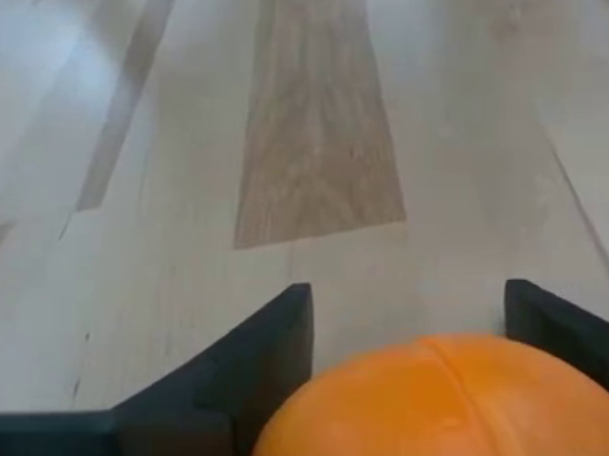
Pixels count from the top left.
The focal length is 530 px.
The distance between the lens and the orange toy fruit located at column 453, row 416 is 55 millimetres.
